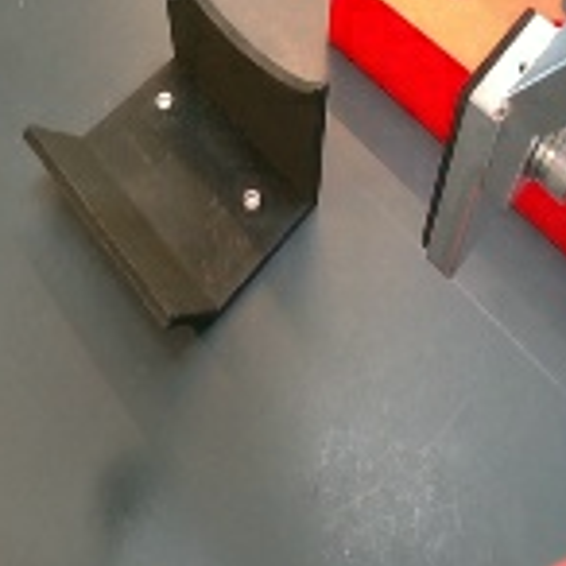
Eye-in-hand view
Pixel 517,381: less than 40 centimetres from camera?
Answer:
Yes.
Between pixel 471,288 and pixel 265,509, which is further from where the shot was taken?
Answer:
Pixel 471,288.
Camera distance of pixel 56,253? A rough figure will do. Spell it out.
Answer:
Thirty-three centimetres.
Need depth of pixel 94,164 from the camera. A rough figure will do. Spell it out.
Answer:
Thirty-three centimetres.
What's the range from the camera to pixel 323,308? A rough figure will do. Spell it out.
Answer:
Thirty-two centimetres.
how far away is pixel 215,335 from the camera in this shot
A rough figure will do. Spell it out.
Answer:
Thirty-one centimetres.
